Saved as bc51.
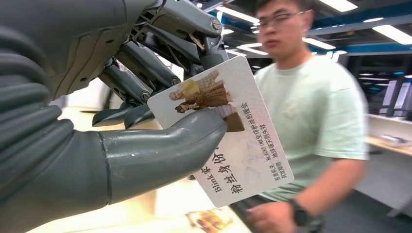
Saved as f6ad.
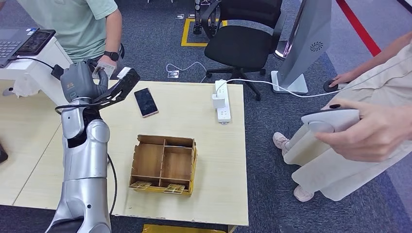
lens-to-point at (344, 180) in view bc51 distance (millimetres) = 503
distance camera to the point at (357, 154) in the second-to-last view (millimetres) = 512
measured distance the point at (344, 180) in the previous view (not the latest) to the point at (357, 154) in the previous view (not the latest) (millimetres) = 72
